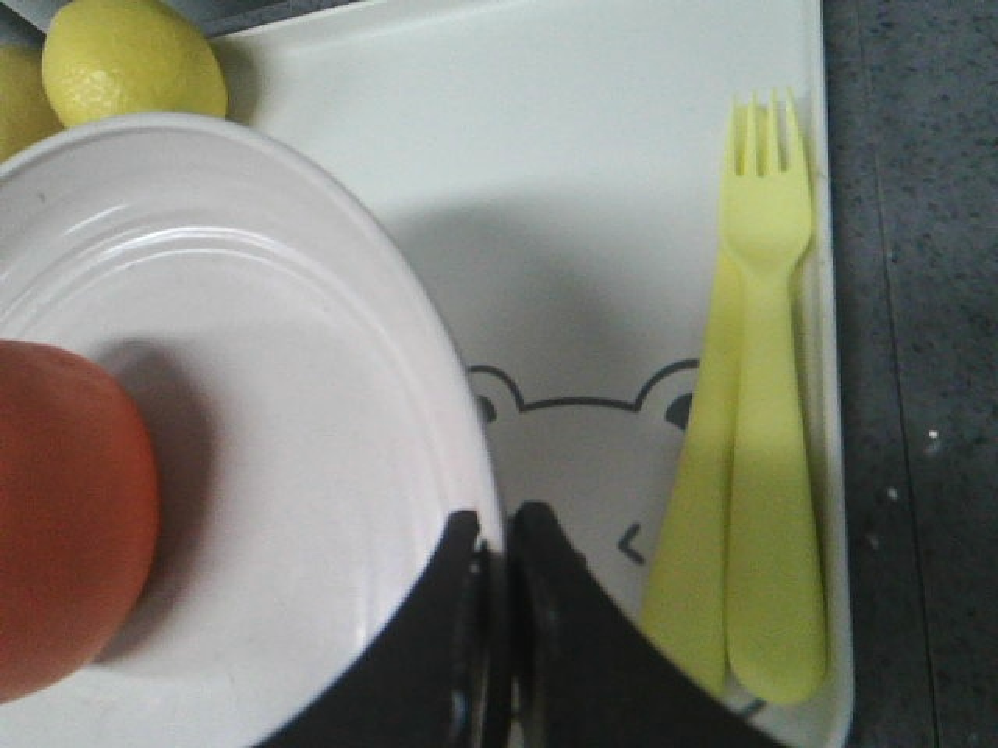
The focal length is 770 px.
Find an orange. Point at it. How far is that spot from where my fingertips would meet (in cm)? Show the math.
Where the fingertips would meet: at (514, 566), depth: about 11.7 cm
Orange: at (78, 466), depth: about 13.9 cm
Ahead = object depth - fingertip depth = 13.9 - 11.7 = 2.2 cm
Right of the fingertips: about -7.7 cm
Down from the fingertips: about -1.2 cm
Straight-line distance = sqrt(ahead^2 + right^2 + down^2) = sqrt(2.2^2 + (-7.7)^2 + (-1.2)^2) = 8.1 cm
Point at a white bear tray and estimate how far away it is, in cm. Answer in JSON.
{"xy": [532, 147], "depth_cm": 26.6}
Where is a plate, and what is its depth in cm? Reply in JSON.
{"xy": [178, 250], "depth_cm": 17.3}
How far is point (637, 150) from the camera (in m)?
0.249
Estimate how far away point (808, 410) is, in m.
0.192
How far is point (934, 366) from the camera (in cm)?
19.5
